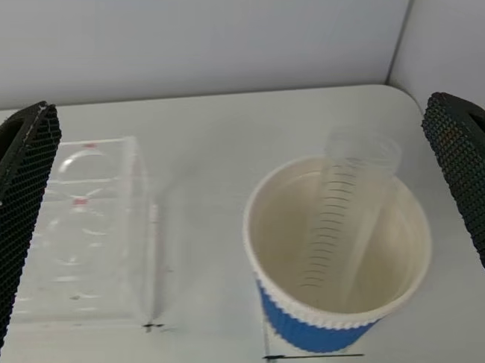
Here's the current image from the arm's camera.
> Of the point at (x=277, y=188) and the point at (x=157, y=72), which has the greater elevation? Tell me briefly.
It's the point at (x=277, y=188).
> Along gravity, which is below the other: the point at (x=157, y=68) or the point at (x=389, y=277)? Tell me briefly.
The point at (x=157, y=68) is lower.
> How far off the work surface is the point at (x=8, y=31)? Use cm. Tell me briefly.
Its height is 6.7cm.
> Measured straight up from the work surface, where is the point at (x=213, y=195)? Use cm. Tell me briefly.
It's 0.0cm up.
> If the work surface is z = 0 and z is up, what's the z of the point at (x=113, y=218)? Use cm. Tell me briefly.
It's 6.8cm up.
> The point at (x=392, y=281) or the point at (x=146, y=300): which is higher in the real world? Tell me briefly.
The point at (x=392, y=281) is higher.
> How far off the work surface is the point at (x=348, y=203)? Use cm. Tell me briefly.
Its height is 8.3cm.
